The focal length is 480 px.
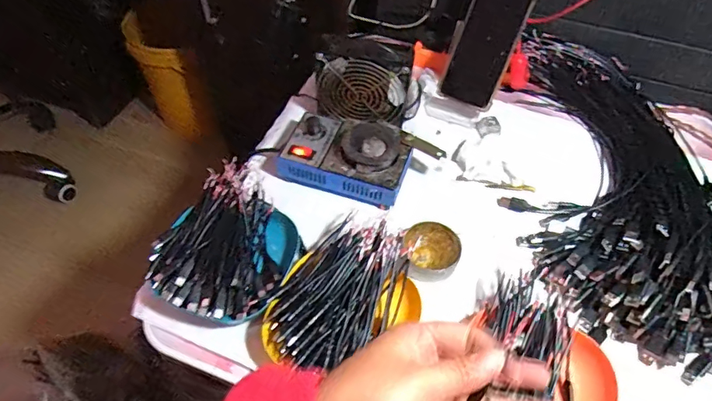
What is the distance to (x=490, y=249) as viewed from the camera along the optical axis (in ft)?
1.788

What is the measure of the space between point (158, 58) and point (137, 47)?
0.073 meters

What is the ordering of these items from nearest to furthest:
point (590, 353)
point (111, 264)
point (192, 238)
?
point (590, 353), point (192, 238), point (111, 264)

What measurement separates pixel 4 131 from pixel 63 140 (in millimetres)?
143

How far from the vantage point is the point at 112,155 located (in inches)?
55.82

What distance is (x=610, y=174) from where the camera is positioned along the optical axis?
24.33 inches

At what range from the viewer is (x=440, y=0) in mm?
706

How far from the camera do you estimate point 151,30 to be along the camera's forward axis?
3.998 ft

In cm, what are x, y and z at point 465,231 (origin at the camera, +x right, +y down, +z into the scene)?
(12.8, 3.7, 55.9)

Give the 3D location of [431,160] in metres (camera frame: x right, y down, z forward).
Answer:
(0.099, -0.053, 0.630)

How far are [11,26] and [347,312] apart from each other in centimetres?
116.5

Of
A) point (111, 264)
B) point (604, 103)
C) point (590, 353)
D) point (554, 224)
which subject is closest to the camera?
point (590, 353)

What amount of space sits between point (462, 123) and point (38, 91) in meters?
1.199

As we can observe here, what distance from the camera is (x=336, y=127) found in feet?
1.997

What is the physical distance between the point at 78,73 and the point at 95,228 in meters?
0.444

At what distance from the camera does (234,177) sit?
53.6 centimetres

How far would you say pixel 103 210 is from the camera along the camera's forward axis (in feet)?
4.671

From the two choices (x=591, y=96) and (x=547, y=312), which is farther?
(x=591, y=96)

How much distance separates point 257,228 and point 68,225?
110.9cm

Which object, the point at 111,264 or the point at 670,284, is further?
the point at 111,264

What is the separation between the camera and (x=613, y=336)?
482 mm

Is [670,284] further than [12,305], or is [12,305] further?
[12,305]

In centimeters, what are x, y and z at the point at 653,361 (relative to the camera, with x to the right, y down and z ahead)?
(28.9, 15.7, 46.4)
